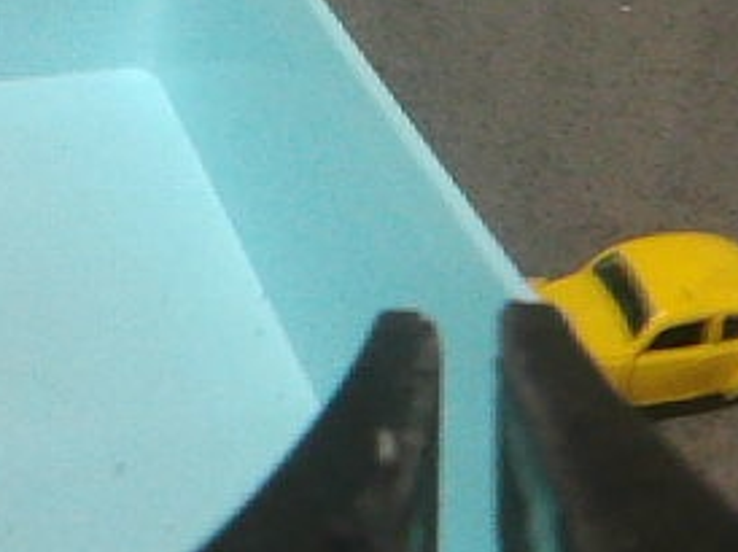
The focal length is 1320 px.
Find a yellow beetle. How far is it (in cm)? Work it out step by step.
Pixel: (680, 316)
Edges: (677, 232), (680, 399)
Size in the image = sqrt((680 - 677)**2 + (399 - 232)**2) = 167 px
Real size ~ 5.0 cm
Depth = focal length * real size / size in the image = 1320 * 5.0 / 167 = 39.5 cm
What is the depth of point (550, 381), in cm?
9.6
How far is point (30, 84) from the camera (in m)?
0.474
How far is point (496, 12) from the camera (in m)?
0.595
